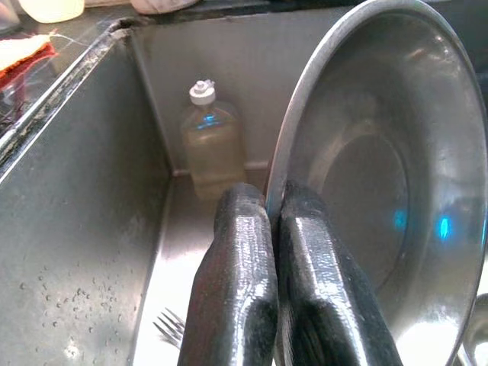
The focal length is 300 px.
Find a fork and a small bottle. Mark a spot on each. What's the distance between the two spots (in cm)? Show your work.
Fork: at (171, 332), depth ≈ 31.5 cm
Small bottle: at (210, 145), depth ≈ 37.4 cm
Gap across the image ≈ 20.6 cm
Depth gap = 37.4 − 31.5 = 5.9 cm
Total distance = √(gap across the image² + depth gap²) = √(20.6² + 5.9²) = 21.4 cm
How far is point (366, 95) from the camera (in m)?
0.156
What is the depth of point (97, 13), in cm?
36.4
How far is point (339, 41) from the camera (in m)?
0.096
